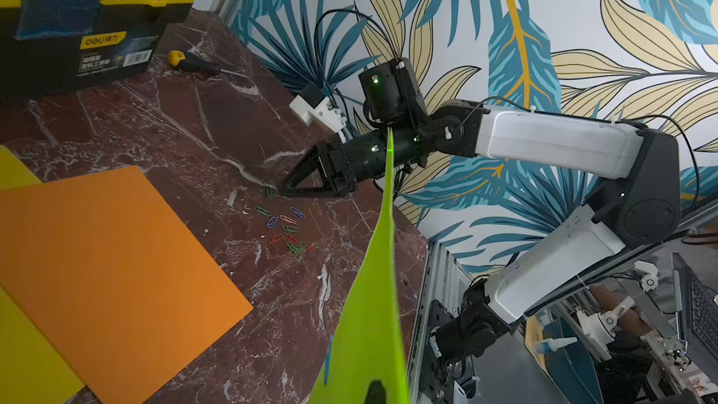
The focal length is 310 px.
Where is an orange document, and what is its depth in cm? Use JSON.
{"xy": [85, 245], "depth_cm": 29.4}
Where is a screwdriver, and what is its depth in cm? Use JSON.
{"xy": [188, 62], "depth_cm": 50.9}
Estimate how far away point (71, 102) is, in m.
0.36
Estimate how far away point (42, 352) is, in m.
0.24
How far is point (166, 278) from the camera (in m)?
0.33
